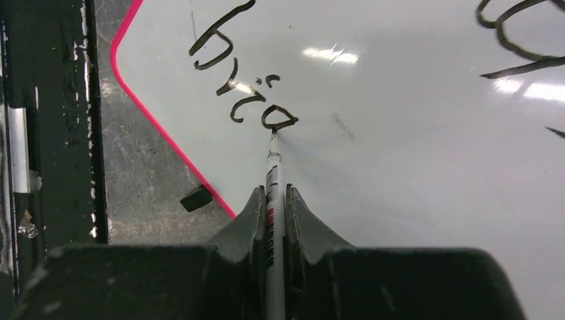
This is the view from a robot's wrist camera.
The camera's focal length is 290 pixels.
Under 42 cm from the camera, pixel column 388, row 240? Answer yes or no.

Yes.

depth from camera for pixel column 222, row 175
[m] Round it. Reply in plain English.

Pixel column 222, row 175 is at a depth of 0.22 m.

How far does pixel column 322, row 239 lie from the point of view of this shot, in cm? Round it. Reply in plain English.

The depth of pixel column 322, row 239 is 8 cm.

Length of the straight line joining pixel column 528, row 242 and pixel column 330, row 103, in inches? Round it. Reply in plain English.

A string stretched from pixel column 528, row 242 to pixel column 330, row 103 would measure 5 in.

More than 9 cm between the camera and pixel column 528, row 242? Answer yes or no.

Yes.

